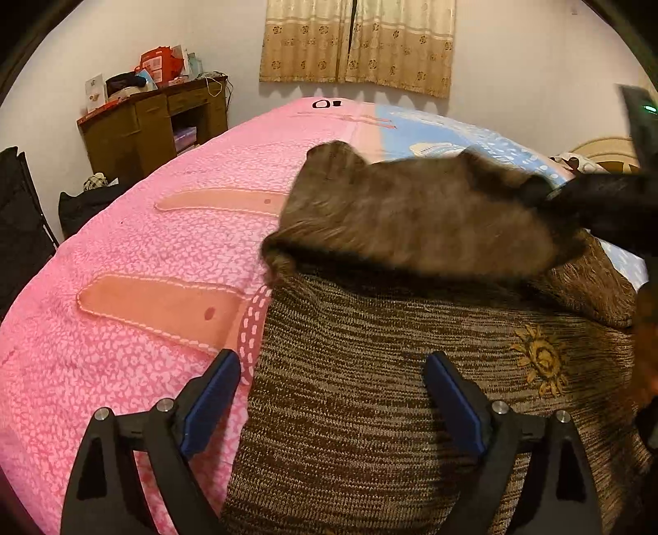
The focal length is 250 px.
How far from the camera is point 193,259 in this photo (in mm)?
148

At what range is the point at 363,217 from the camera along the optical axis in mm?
161

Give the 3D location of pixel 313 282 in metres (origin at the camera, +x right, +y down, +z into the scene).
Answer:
(-0.009, 0.000, 0.135)

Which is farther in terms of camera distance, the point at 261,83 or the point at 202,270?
the point at 261,83

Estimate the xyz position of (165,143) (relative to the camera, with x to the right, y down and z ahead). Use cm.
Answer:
(-99.8, -84.3, 111.4)

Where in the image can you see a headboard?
(609, 152)

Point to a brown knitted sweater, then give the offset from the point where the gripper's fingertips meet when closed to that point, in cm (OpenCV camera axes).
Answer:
(370, 362), offset (1.9, 0.3, -1.8)

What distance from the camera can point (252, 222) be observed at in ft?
0.592

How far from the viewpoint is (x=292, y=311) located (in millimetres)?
123

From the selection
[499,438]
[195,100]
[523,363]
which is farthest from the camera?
[195,100]

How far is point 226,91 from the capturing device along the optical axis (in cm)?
158.4

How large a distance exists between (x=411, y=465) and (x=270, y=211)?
19.1cm

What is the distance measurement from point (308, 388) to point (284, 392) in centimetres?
1.1

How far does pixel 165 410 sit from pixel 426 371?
10.8 centimetres

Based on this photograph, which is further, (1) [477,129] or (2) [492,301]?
(1) [477,129]

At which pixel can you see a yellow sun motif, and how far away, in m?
(541, 362), 0.110 m

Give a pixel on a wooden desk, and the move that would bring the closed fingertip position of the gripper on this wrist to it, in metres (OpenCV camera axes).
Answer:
(152, 124), offset (-1.000, -0.925, 0.808)

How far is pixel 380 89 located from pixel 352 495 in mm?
2217

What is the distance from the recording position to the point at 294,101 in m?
0.858

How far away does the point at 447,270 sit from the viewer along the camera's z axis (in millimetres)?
136

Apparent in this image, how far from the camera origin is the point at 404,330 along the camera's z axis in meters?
0.125
